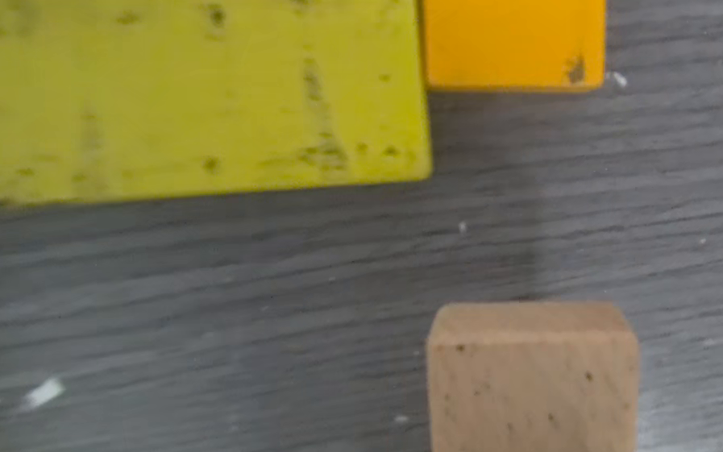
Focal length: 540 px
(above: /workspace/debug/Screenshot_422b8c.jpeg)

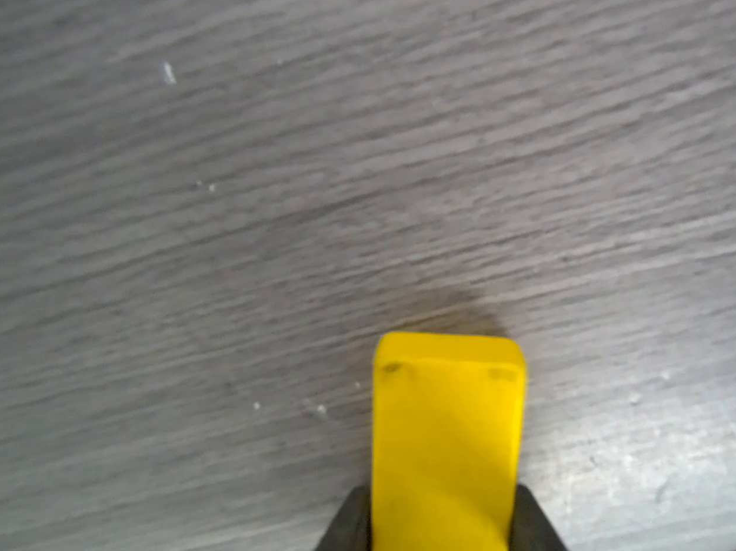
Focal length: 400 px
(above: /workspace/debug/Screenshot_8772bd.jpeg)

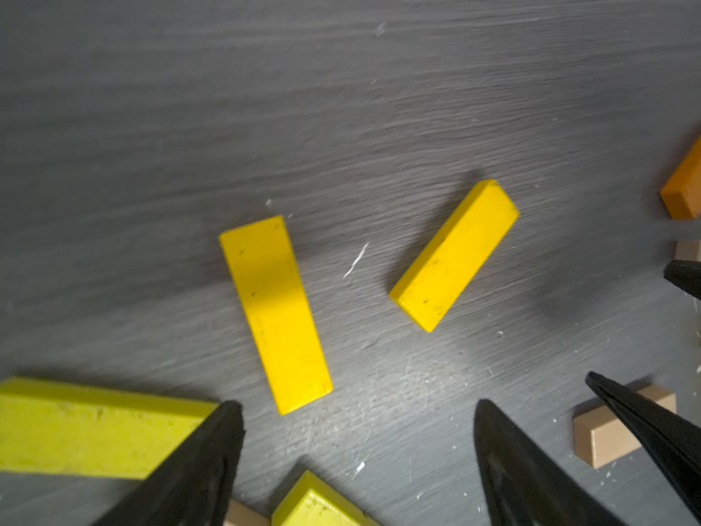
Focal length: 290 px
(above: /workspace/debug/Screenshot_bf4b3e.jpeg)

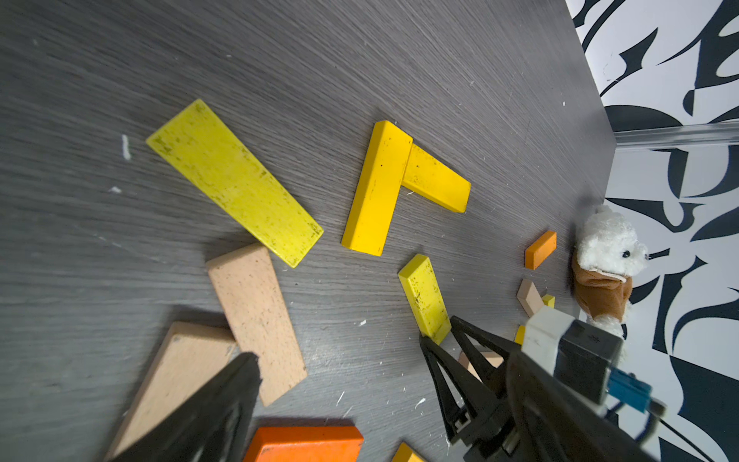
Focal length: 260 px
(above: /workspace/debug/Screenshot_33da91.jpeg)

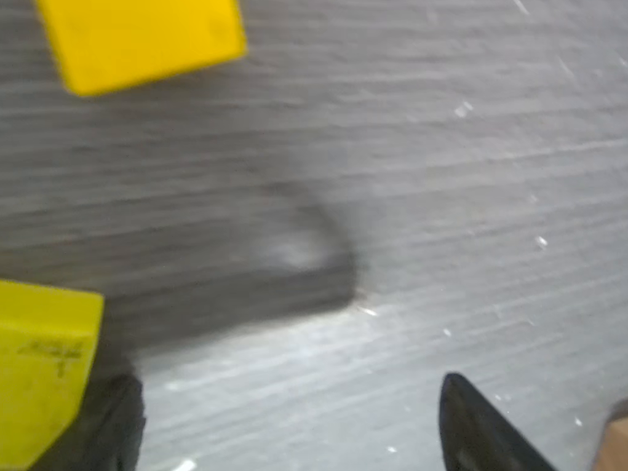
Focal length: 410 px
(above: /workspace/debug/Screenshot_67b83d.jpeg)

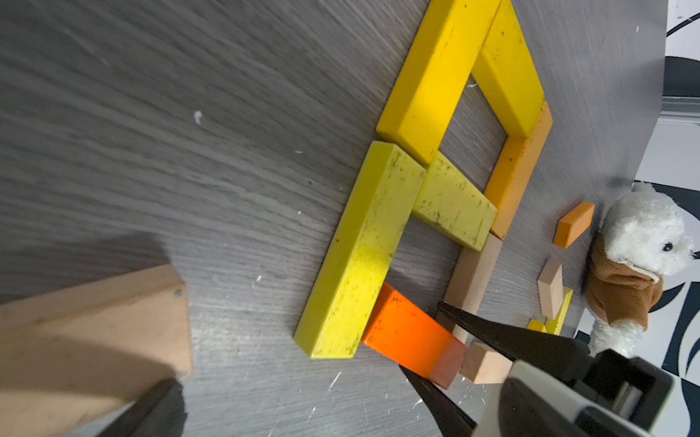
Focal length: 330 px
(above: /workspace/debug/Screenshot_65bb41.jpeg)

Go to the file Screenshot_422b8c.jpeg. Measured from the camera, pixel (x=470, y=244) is 0.103m away.
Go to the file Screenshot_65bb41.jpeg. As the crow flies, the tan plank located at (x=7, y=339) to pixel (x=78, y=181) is 0.035m.
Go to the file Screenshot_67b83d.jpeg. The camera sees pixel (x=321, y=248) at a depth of 0.104m.
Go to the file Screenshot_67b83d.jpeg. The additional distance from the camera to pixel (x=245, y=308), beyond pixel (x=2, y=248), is 0.027m.
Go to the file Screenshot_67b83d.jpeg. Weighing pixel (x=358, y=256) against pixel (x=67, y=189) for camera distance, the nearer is pixel (x=67, y=189).
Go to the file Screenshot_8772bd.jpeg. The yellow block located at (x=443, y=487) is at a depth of 0.075m.
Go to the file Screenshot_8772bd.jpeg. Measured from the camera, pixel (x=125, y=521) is 0.107m away.
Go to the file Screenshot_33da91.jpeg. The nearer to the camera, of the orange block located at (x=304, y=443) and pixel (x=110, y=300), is pixel (x=110, y=300).
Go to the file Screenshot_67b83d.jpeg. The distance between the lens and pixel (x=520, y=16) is 0.102m.
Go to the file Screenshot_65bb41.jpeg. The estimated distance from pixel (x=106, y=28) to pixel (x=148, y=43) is 0.009m.
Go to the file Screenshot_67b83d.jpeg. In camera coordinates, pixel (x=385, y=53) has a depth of 0.092m.
